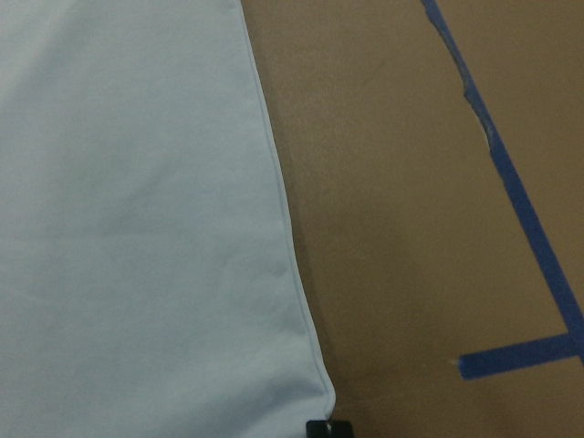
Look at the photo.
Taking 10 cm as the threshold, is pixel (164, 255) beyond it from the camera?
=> yes
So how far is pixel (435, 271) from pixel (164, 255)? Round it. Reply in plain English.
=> About 13 cm.
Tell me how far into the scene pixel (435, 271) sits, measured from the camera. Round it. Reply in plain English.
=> 20 cm from the camera.
